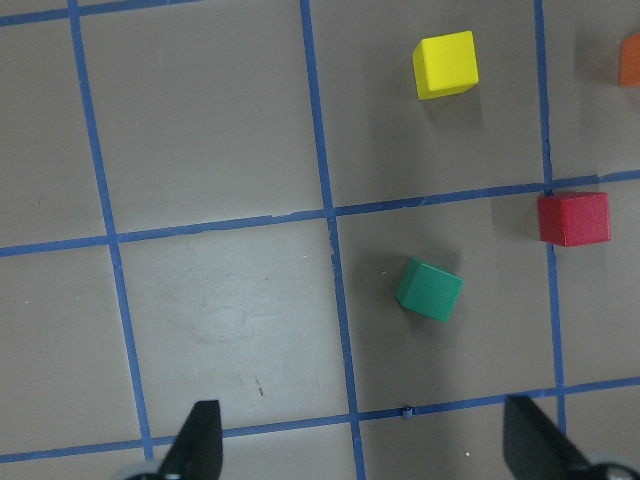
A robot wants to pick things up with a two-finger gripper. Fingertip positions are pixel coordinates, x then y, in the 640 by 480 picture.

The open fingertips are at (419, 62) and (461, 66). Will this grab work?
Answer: No

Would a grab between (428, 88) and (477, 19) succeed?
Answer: No

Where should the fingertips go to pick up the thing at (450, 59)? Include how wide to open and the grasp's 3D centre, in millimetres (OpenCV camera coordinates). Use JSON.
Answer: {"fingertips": [[408, 94], [476, 47]], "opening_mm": 83, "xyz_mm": [121, -174, 471]}

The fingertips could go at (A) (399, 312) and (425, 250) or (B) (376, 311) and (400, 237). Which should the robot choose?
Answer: A

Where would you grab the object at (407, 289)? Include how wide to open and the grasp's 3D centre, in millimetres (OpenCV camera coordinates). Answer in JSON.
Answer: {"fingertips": [[416, 314], [435, 259]], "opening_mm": 63, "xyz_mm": [110, 48, 496]}

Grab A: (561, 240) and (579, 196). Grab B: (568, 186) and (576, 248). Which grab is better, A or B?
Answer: B

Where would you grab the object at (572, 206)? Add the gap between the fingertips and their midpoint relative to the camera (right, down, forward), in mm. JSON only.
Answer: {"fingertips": [[554, 251], [586, 185]], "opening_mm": 77, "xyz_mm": [263, -25, 491]}

